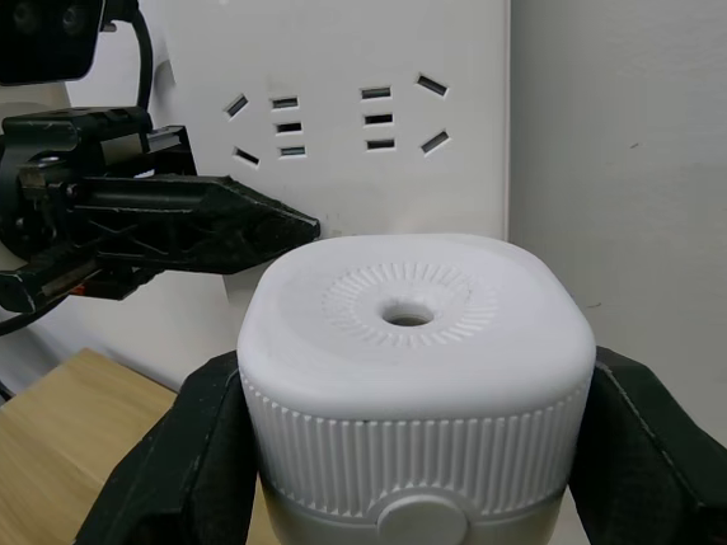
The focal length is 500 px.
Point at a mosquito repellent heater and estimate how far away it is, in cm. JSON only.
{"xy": [414, 383], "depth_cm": 6.5}
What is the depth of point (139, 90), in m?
0.25
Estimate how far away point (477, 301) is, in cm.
8.6
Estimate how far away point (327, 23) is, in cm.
11.6
